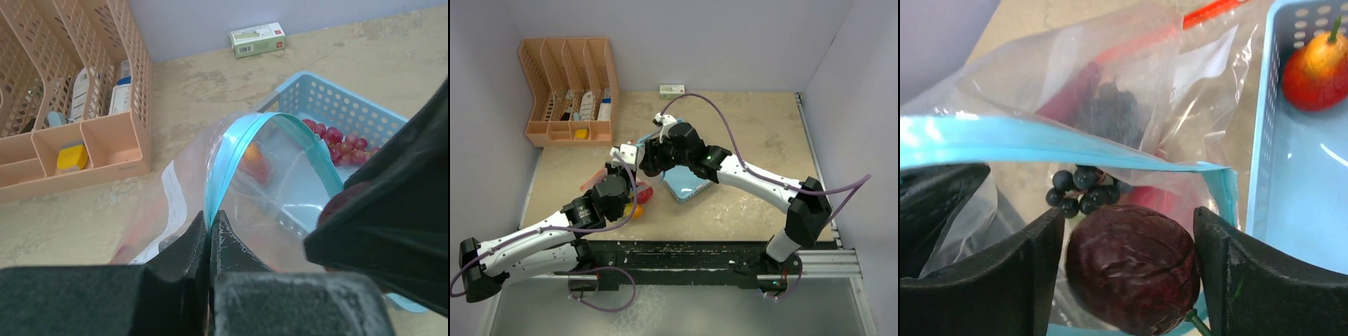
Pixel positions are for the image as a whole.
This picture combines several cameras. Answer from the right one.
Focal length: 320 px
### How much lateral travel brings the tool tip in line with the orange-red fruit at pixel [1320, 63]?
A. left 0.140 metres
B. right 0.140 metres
B. right 0.140 metres

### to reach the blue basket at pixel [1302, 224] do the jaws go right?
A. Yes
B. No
A. Yes

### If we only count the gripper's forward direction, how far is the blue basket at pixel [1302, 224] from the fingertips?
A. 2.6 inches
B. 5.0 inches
A. 2.6 inches

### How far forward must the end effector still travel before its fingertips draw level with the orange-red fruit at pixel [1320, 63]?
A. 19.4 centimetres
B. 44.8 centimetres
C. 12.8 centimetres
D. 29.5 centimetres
C. 12.8 centimetres

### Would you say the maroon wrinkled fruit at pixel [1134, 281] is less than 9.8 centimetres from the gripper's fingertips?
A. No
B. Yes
B. Yes

